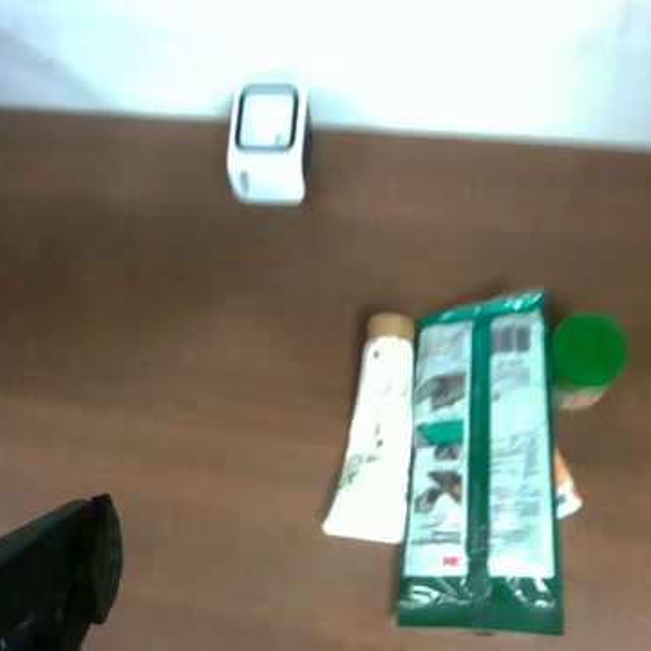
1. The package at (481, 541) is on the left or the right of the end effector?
right
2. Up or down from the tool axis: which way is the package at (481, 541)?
down
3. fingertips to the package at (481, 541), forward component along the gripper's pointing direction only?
0.289 metres
